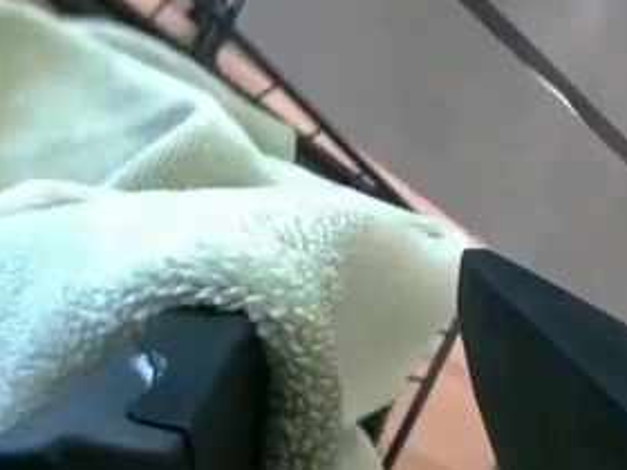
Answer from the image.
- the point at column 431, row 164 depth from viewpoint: 1.640 m
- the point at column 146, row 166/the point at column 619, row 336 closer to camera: the point at column 619, row 336
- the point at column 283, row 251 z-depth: 0.094 m
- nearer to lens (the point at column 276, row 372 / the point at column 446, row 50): the point at column 276, row 372
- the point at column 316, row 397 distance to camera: 0.089 m
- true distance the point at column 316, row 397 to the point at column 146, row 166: 0.165 m
